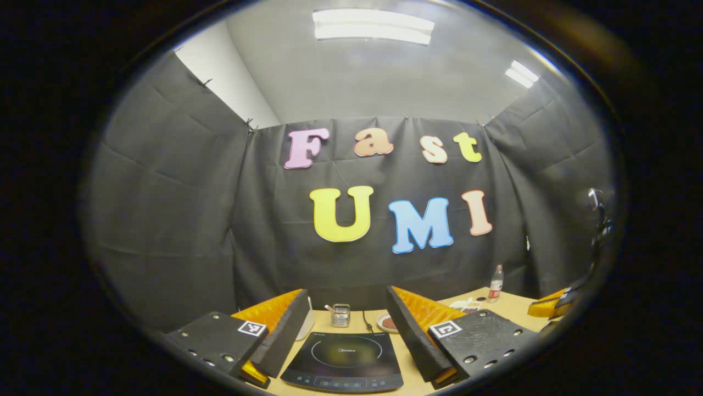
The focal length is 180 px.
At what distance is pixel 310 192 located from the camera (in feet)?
3.292

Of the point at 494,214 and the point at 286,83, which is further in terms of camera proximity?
the point at 286,83

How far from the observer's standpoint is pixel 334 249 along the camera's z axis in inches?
35.90

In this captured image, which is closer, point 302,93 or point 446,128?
point 446,128

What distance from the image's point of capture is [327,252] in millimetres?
907

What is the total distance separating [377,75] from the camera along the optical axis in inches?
70.39

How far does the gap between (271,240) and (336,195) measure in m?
0.484

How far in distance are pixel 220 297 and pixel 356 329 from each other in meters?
0.733

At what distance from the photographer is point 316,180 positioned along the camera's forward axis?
3.369ft

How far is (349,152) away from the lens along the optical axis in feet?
3.582

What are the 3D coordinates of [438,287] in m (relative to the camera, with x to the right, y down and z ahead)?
(0.502, 0.569, 0.817)

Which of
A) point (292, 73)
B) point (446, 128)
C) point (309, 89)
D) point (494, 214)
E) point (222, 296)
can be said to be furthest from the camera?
point (309, 89)

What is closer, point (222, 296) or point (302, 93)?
point (222, 296)

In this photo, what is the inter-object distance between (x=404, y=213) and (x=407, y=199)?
98mm

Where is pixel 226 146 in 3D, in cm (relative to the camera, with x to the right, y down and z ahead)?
(-88.0, -43.3, 94.3)

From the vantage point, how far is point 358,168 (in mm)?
1052

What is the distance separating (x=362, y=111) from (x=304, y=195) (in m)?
2.216

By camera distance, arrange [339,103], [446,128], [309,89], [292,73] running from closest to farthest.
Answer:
1. [446,128]
2. [292,73]
3. [309,89]
4. [339,103]

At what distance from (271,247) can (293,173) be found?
53.0 centimetres

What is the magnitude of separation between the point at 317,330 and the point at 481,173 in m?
1.478

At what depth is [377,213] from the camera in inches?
38.02

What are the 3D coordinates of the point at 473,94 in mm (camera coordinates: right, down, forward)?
(1907, -1890, 1745)

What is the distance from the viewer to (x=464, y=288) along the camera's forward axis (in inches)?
30.88
